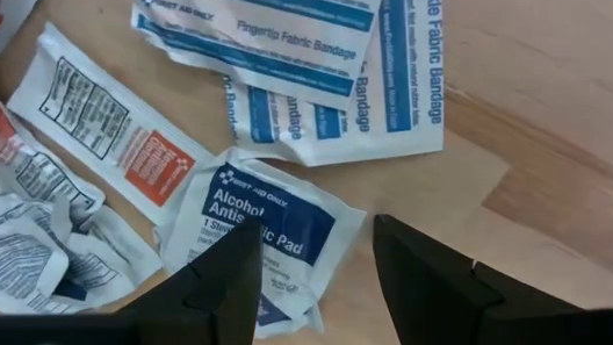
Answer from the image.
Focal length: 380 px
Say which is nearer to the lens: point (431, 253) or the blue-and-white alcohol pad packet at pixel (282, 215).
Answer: point (431, 253)
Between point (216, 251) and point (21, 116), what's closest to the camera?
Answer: point (216, 251)
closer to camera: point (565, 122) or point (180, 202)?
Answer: point (565, 122)
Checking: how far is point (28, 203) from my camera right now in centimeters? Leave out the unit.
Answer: 12.0
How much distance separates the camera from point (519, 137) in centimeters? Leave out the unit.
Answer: 9.8
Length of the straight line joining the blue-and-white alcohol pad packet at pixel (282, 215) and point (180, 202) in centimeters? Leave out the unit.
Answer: 3.3
